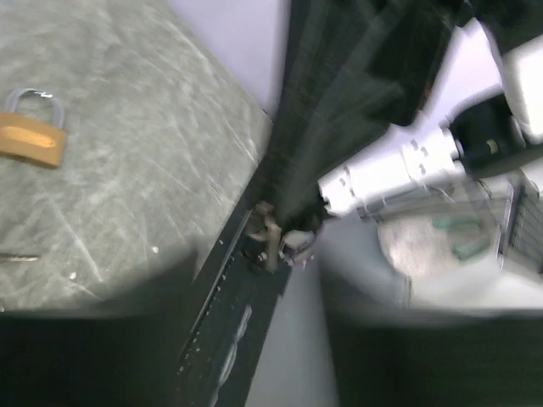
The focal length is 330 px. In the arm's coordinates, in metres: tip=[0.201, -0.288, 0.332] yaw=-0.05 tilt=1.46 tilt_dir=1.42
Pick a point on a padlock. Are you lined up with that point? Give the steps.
Padlock: at (27, 137)
Where the gripper would land if it went straight down: (65, 333)
Error right in the image ≈ -0.105 m
Error up in the image ≈ 0.195 m
Image right, in the arm's axes = (cos(yaw), sin(yaw)) = (cos(-0.05), sin(-0.05)) = (0.999, -0.050)
Image up, in the arm's axes = (-sin(yaw), cos(yaw)) = (0.050, 0.999)
Move = error right × image right + error up × image up = -0.105 × (0.999, -0.050) + 0.195 × (0.050, 0.999) = (-0.095, 0.200) m
Goal = tip + move = (0.201, -0.288) + (-0.095, 0.200) = (0.106, -0.088) m
Length of the move = √((-0.095)² + 0.200²) = 0.221 m
Lined up (within 0.02 m)? 0.221 ≥ 0.02, so no
